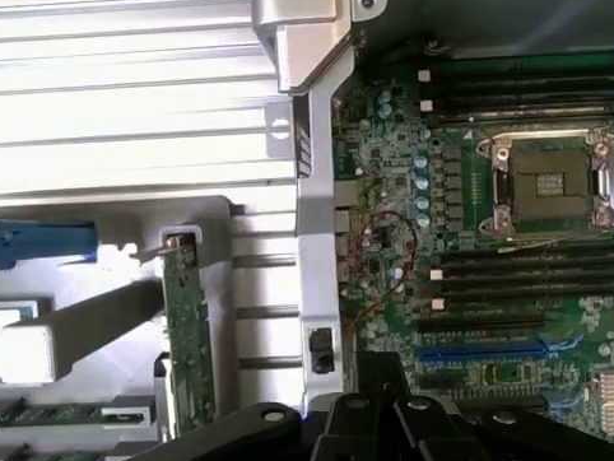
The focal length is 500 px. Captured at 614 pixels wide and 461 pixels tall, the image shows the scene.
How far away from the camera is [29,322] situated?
25.3cm

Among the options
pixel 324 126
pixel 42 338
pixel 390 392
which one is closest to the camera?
pixel 390 392

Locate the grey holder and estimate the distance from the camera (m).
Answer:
[111, 310], 0.322 m

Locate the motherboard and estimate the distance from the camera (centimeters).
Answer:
(390,168), 35.5 centimeters

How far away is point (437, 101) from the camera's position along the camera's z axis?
34.0cm

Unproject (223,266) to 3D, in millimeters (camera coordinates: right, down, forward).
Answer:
(-63, 28, 388)

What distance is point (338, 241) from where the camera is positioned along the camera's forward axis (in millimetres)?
344

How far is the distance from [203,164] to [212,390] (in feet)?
0.552

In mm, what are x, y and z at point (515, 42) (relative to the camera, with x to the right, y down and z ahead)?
(137, -124, 319)

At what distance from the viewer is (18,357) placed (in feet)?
0.821

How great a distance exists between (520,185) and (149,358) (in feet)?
0.992

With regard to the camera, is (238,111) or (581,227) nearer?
(581,227)

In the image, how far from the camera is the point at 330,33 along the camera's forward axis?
0.685 ft

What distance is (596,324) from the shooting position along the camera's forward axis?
34.8 cm

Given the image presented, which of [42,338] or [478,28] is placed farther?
[478,28]

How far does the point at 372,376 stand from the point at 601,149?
29.2cm

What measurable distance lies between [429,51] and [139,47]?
8.63 inches

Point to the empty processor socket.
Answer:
[549,181]

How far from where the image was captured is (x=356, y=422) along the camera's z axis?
0.333ft

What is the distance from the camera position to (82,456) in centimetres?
39.4
